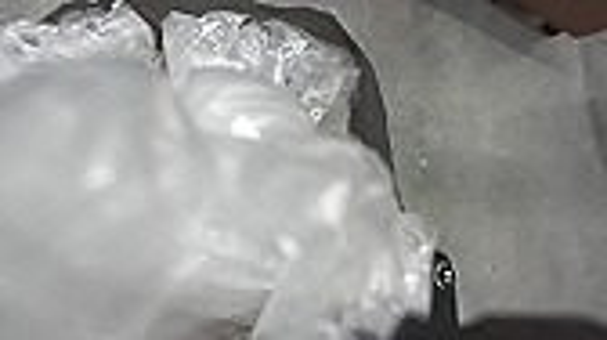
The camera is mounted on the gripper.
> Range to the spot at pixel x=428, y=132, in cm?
118.0
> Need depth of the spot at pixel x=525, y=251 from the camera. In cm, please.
146.0
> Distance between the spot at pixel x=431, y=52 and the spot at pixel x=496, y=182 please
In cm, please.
61.6
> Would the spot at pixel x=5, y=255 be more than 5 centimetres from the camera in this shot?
yes
